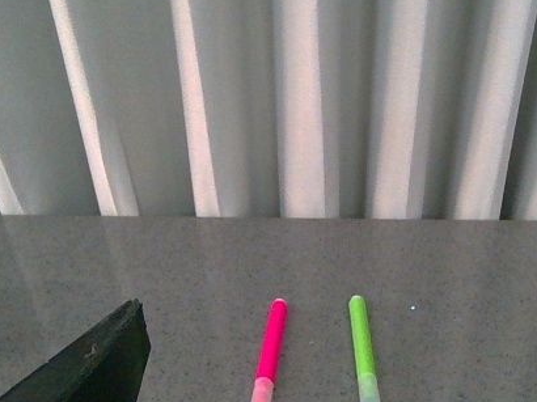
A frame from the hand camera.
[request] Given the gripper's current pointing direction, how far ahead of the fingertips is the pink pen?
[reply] Along where the gripper points, the separation between its tips and the pink pen is 24.0cm.
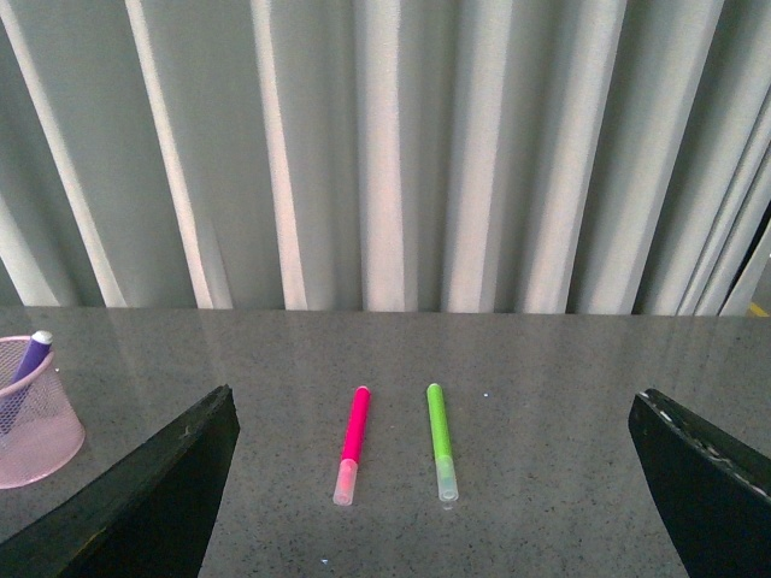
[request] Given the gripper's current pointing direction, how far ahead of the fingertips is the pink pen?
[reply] Along where the gripper points, the separation between its tips and the pink pen is 24.0cm.
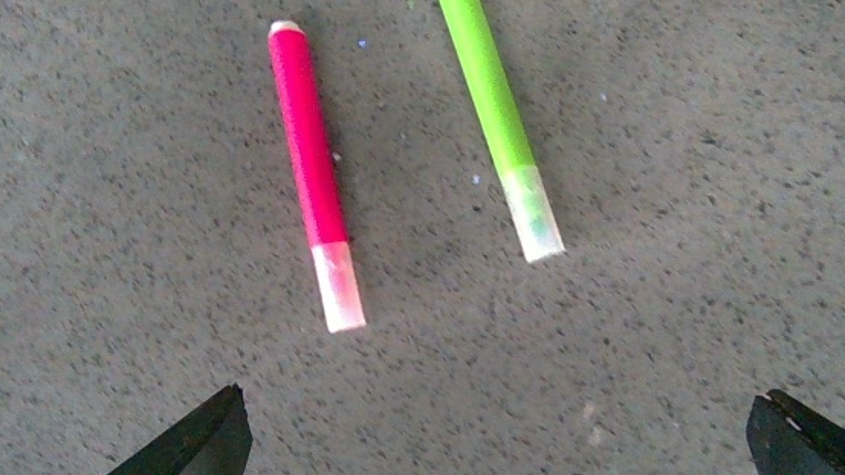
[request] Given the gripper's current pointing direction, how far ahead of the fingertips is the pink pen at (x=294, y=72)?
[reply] Along where the gripper points, the separation between its tips and the pink pen is 18.0cm.
